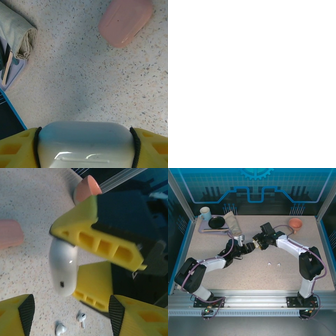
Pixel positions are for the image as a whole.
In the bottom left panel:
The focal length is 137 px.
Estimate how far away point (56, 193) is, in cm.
40.0
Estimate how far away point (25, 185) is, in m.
0.302
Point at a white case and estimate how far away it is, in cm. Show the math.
Position in the image: (62, 269)
Edge pixels: (49, 267), (77, 267)
Size in pixels = 77 - 49 = 28 px
Actual size ≈ 2.0 cm
Distance from the camera = focal length × actual size / size in pixels = 137 × 2.0 / 28 = 9.8 cm
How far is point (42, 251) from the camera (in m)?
0.282
